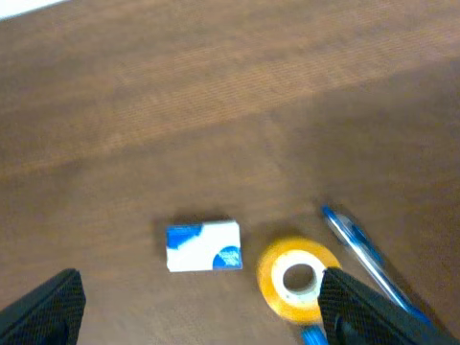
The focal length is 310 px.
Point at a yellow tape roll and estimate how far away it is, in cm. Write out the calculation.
Position in the image: (293, 250)
Edge pixels: (281, 315), (308, 239)
Size in pixels = √((308 − 281)² + (315 − 239)²) = 81 px
True size ≈ 5.5 cm
Depth = focal length × true size ÷ size in pixels = 310 × 5.5 ÷ 81 = 21.0 cm
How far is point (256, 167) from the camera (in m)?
0.241
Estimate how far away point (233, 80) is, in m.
0.250
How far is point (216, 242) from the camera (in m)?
0.221
